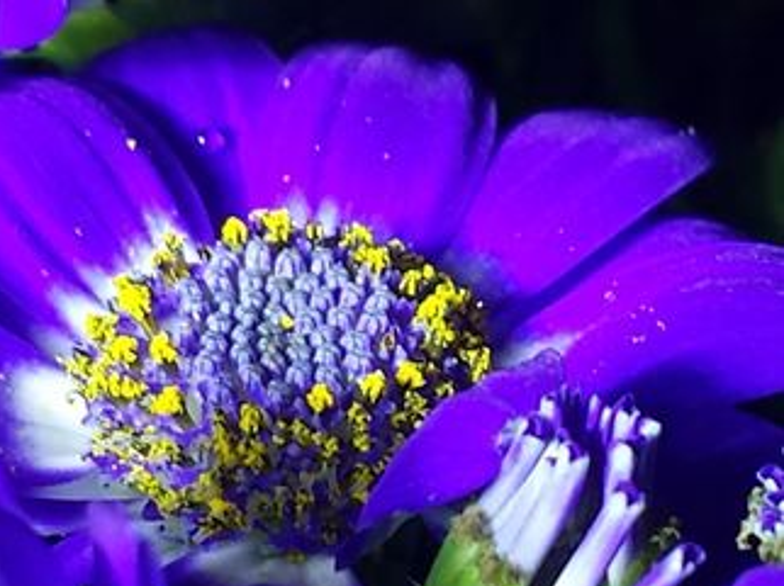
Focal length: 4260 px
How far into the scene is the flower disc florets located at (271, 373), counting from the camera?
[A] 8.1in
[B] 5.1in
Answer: [B] 5.1in
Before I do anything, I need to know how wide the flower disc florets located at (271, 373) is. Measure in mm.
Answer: 13mm
